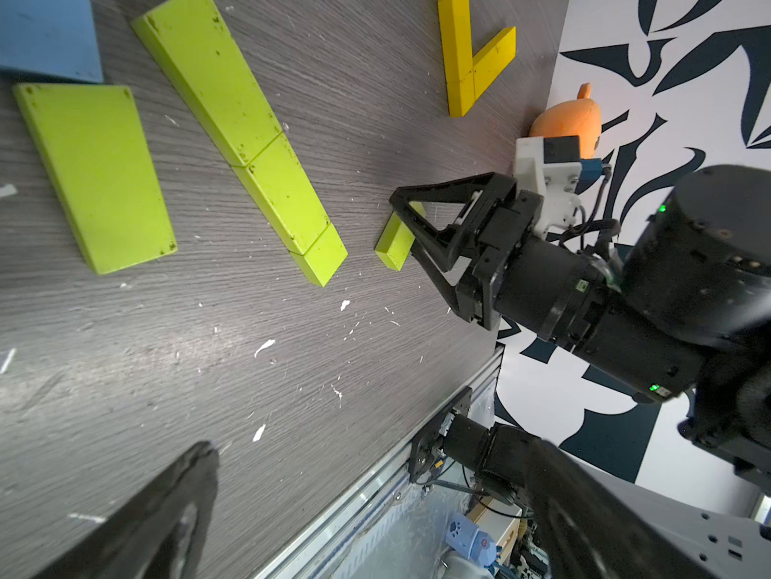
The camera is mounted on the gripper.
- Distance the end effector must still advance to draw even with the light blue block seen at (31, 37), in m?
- 0.055m
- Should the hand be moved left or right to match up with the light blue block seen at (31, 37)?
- left
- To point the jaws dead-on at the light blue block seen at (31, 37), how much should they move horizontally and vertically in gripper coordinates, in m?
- 0.101m left, then 0.105m up
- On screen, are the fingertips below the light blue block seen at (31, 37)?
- yes
